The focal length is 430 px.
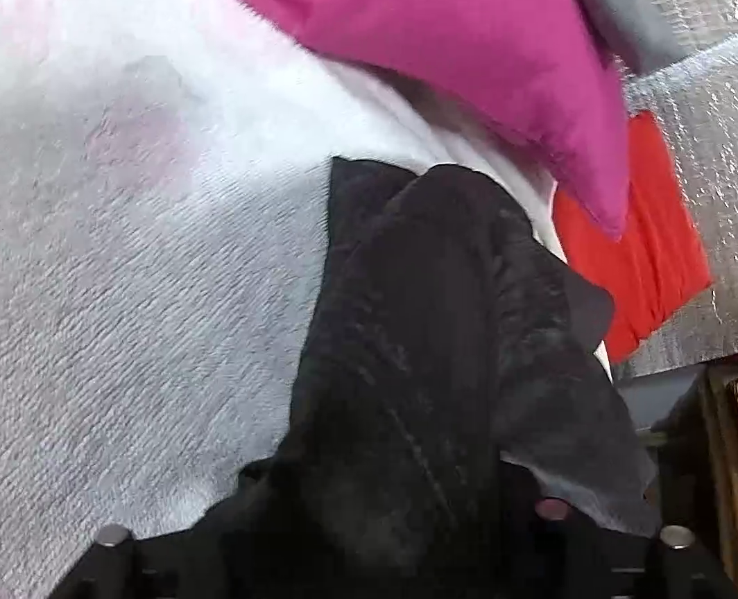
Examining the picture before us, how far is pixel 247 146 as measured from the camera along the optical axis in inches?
6.00

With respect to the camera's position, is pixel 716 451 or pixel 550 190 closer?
pixel 550 190

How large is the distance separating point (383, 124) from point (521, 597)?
0.822 feet

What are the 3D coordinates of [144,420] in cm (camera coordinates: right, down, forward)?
(-5.8, 3.0, 9.5)

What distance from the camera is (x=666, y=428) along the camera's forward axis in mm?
936

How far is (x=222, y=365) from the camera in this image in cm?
11.9

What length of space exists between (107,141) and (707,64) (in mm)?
957

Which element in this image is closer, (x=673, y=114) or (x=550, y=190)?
(x=550, y=190)

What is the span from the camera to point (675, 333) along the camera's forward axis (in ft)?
2.690

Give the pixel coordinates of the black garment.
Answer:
(424, 372)

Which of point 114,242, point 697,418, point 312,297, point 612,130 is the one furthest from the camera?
point 697,418

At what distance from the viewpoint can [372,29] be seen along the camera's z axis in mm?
204

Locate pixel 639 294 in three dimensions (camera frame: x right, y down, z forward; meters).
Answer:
(0.497, -0.014, 0.674)

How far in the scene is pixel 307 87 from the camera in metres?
0.196

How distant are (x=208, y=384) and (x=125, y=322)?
0.030m

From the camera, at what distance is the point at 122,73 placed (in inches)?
4.54

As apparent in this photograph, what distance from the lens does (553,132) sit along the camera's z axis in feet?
0.902
